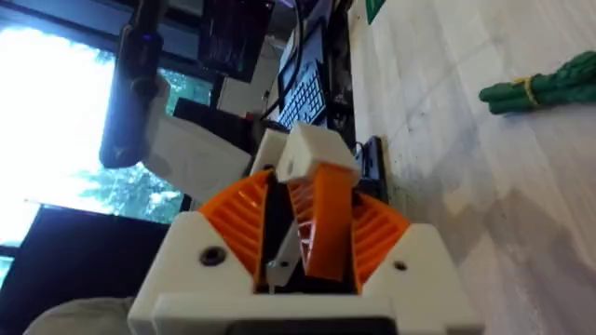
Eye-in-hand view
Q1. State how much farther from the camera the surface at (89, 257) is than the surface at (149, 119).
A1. 1420 millimeters.

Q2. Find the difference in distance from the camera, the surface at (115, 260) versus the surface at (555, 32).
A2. 1462 millimeters.

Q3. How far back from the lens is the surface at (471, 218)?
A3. 297 millimeters.

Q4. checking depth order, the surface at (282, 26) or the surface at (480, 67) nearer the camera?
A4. The surface at (480, 67).

